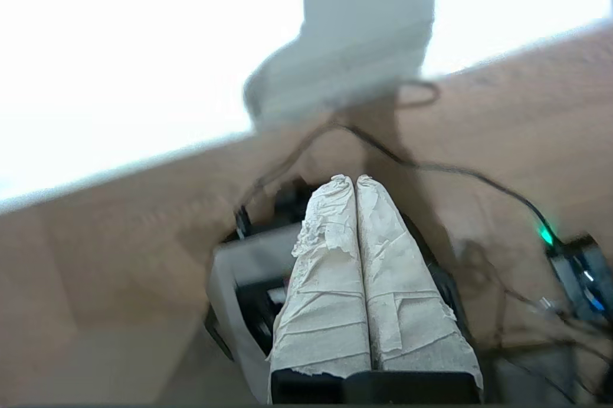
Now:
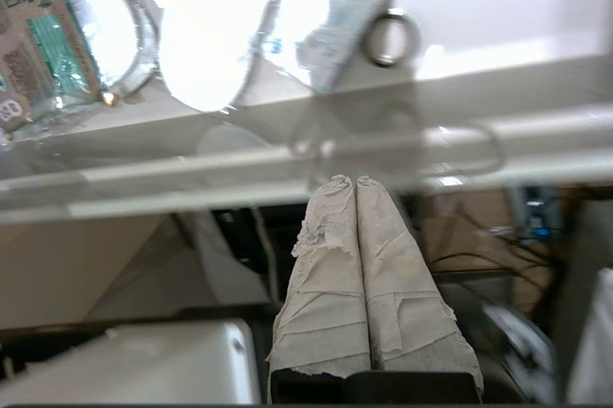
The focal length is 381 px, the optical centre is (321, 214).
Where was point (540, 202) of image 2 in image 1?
[592, 275]
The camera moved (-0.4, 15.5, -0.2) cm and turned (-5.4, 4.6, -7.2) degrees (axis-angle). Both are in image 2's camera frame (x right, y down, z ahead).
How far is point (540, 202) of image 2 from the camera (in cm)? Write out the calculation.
In image 1: (592, 275)
Lens distortion: small
With the camera's turn undone = (592, 275) rotated by (5.4, -4.6, 7.2) degrees = (538, 266)
Shift in y = 266 − 202 = 64 px
Pixels from centre = 266 − 214 = 52 px
Depth = (focal length × move down − pixels from centre × move ahead) / shift = (381 × 15.5 − 52 × (-0.2)) / 64 = (5905.5 − (-10.4)) / 64 = 5915.9 / 64 = 92.4 cm
